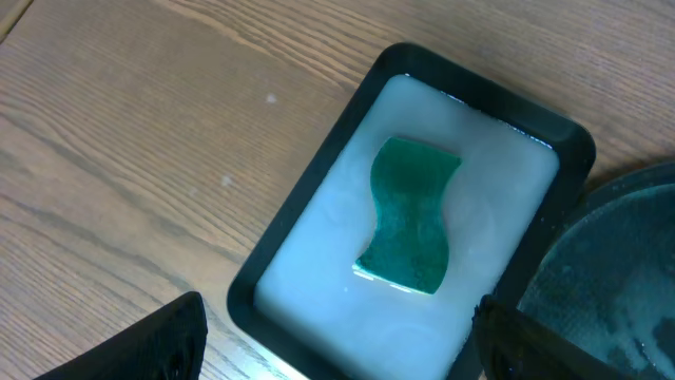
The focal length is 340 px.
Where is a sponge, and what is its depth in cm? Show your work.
Location: (409, 214)
Opposite edges: (397, 286), (421, 143)
Apparent span = sqrt((421 - 397)^2 + (286 - 143)^2) = 145 px
Actual span: about 11.5 cm
Depth = focal length * actual span / apparent span = 340 * 11.5 / 145 = 27.0 cm
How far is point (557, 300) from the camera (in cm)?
27.2
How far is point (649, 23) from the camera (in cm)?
31.3
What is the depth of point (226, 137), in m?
0.331
